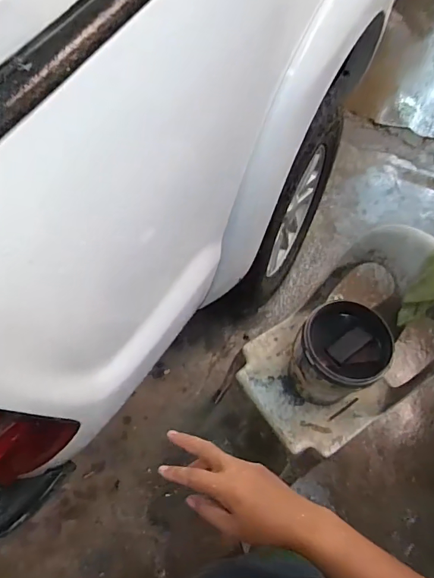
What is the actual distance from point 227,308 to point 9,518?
111.0 centimetres

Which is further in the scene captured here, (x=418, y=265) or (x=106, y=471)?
(x=106, y=471)

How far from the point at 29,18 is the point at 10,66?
4.0cm

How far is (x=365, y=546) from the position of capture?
15.66 inches

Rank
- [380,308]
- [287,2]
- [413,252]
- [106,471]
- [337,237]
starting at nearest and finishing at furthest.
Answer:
[287,2] < [413,252] < [380,308] < [106,471] < [337,237]

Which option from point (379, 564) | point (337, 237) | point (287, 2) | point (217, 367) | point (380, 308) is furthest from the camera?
point (337, 237)

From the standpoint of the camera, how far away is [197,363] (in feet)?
5.468

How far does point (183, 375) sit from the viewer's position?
1.646 metres

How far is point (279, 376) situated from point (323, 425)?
184mm

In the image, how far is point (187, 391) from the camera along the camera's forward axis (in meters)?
1.622

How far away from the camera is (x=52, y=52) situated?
416 mm

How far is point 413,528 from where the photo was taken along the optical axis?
119.9cm

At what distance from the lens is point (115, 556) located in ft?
4.311

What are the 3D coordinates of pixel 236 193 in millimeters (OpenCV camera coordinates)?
(42, -182, 890)

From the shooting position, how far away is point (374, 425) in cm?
155.9

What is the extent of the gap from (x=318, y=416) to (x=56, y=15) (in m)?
1.049

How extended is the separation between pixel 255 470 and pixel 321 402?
789 mm

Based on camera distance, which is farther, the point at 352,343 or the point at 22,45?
the point at 352,343

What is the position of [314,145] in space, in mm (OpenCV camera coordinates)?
(286, -403, 1311)

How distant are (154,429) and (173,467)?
1.204m

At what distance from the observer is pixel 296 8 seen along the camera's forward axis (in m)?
0.803

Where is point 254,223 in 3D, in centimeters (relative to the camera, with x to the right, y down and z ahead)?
(8.7, -14.1, 99.9)
